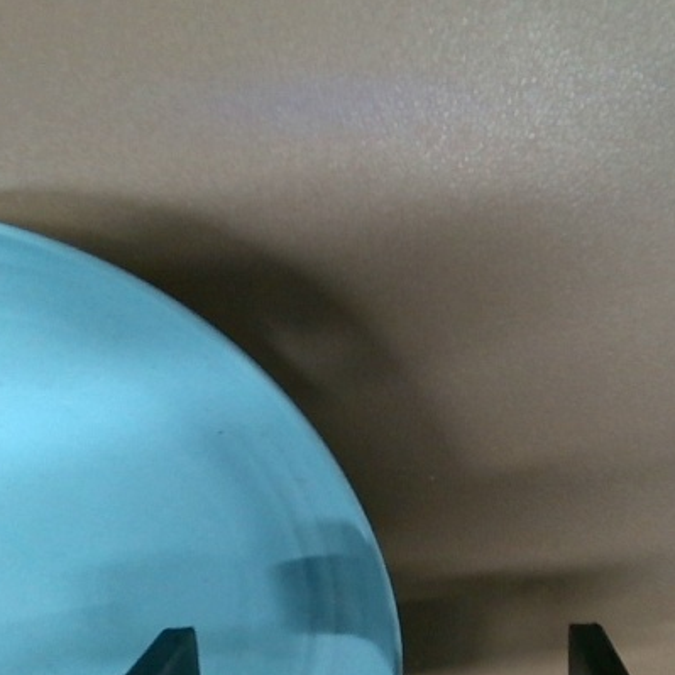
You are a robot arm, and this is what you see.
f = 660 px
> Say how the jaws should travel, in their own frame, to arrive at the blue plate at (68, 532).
Your fingertips get to the blue plate at (68, 532) if you move the hand 0.080m to the left, 0.026m up and 0.004m forward.
